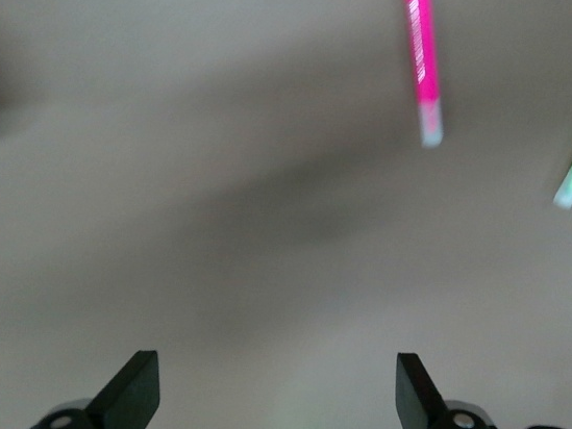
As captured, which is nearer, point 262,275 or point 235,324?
point 262,275

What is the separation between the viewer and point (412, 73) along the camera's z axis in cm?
29.9

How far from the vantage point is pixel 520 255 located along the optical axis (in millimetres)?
387

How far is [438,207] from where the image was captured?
0.35 meters

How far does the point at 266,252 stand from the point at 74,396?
10.36 inches

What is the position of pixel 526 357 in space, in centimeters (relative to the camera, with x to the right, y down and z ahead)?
(28.0, 16.7, 45.7)

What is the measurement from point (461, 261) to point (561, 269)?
113 millimetres

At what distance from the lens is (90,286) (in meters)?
0.37

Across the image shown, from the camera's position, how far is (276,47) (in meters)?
0.28

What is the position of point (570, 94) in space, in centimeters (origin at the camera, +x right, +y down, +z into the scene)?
(23.2, -9.8, 31.5)

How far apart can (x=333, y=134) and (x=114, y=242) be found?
205 mm

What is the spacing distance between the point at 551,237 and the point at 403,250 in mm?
149

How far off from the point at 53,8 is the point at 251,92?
0.449ft

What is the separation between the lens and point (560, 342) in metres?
0.45

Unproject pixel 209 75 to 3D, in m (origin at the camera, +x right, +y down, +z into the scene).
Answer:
(-0.055, -0.100, 0.291)

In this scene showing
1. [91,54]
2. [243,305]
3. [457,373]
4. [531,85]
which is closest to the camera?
[91,54]

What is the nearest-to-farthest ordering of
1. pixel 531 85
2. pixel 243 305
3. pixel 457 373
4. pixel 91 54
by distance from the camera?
pixel 91 54, pixel 531 85, pixel 243 305, pixel 457 373

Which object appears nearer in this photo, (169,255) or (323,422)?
(169,255)

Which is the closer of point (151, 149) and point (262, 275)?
point (151, 149)

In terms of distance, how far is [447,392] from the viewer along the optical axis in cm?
47.2

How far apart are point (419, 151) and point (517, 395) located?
36.4 centimetres

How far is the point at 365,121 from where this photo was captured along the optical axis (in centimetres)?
31.4

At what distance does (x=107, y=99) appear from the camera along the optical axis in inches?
11.58
